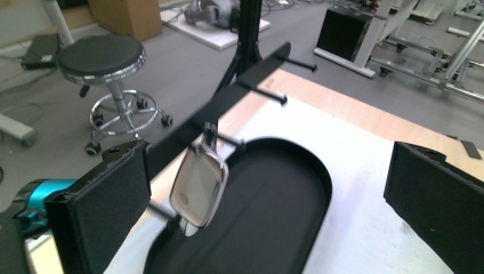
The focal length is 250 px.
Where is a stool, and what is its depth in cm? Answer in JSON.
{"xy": [106, 57], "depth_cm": 93.9}
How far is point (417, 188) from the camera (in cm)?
8.1
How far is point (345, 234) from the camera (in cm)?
32.3
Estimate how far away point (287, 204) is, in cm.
34.5
